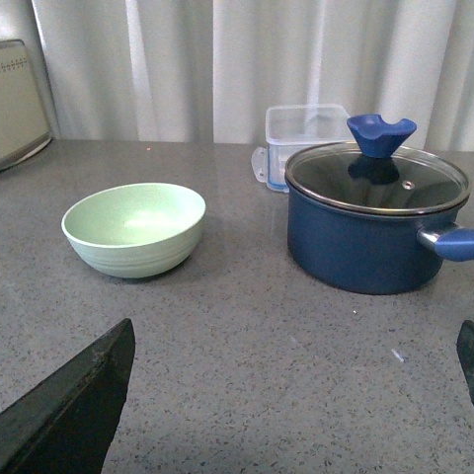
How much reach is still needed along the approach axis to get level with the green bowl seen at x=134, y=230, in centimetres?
30.6 cm
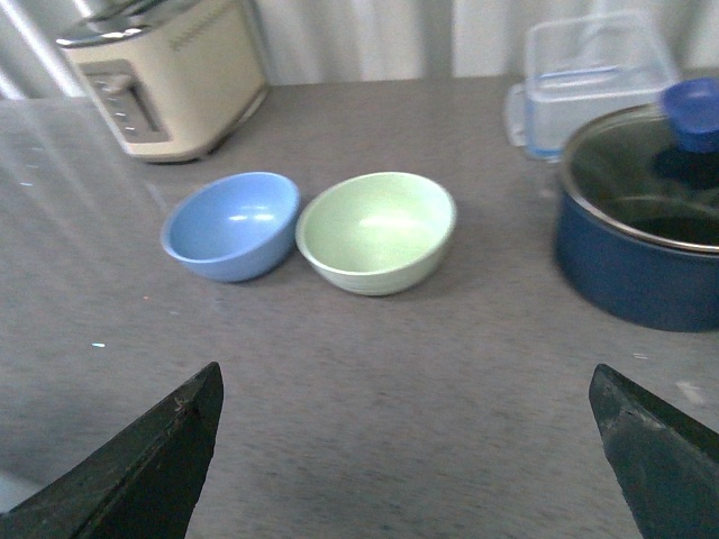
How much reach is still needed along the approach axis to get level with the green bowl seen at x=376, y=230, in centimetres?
31.2 cm
